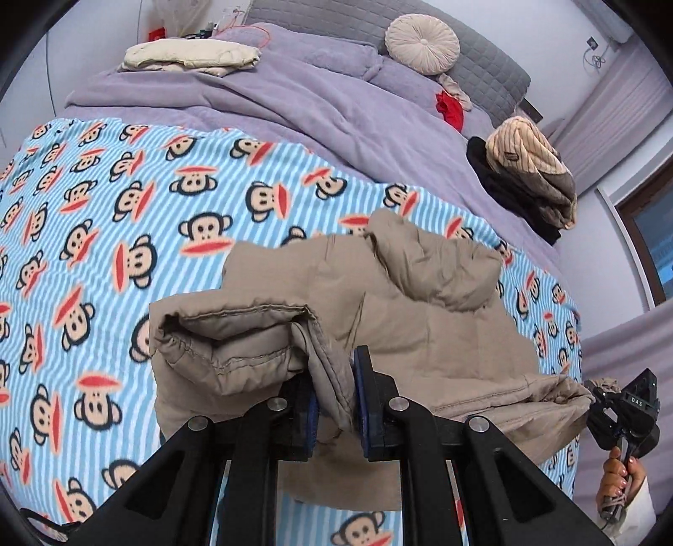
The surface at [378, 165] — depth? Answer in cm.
48.3 cm

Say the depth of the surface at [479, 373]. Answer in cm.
32.0 cm

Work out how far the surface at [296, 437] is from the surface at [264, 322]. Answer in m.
0.042 m

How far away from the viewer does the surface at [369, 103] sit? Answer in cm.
61.5 cm

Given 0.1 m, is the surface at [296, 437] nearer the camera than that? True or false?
true

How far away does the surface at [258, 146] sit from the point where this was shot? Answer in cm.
38.3 cm

